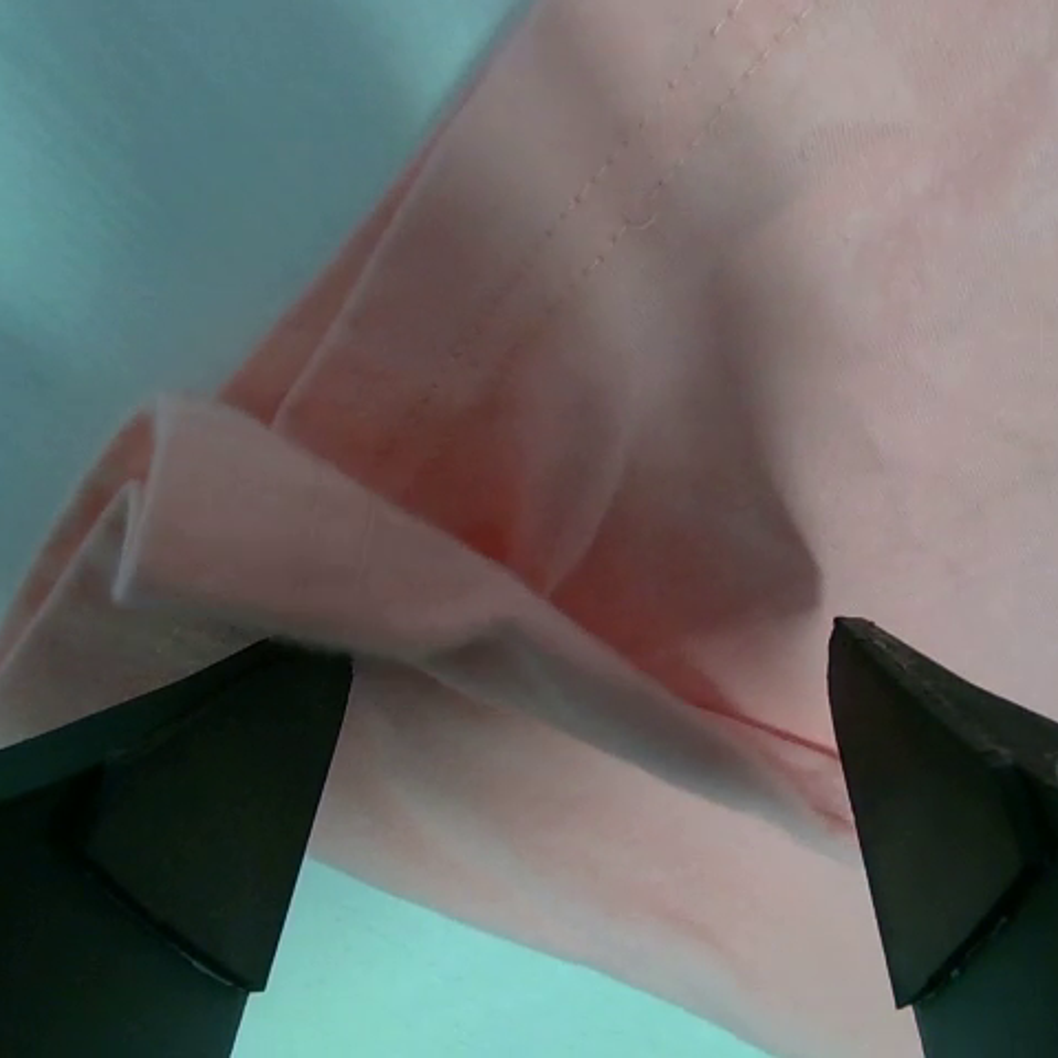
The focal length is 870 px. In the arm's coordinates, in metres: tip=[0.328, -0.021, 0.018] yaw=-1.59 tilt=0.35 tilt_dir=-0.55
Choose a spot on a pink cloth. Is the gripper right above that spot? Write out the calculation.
Pink cloth: at (765, 318)
Where the gripper would land: (582, 634)
Gap right in the image ≈ 0.029 m
Gap up in the image ≈ 0.053 m
Image right, in the arm's axes = (cos(yaw), sin(yaw)) = (cos(-1.59), sin(-1.59)) = (-0.019, -1.000)
Image up, in the arm's axes = (-sin(yaw), cos(yaw)) = (1.000, -0.019)
Move = gap right × image right + gap up × image up = 0.029 × (-0.019, -1.000) + 0.053 × (1.000, -0.019) = (0.052, -0.030) m
New position = tip + move = (0.328, -0.021) + (0.052, -0.030) = (0.380, -0.051) m
Length of the move = √(0.052² + (-0.030)²) = 0.060 m
Lined up (within 0.02 m)? 0.060 ≥ 0.02, so no
